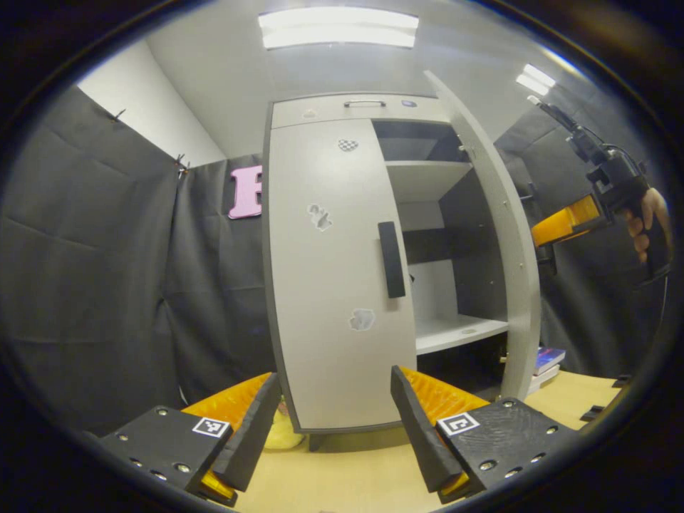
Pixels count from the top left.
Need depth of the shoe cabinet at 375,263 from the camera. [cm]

roughly 42.8 centimetres

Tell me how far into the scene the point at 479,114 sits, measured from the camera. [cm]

roughly 161.4 centimetres

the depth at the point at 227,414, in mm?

roughly 77 millimetres

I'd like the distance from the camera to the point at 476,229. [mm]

roughly 542 millimetres

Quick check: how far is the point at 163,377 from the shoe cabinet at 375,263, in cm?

roughly 107.1 centimetres

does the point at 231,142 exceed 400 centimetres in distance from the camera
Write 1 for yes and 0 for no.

0

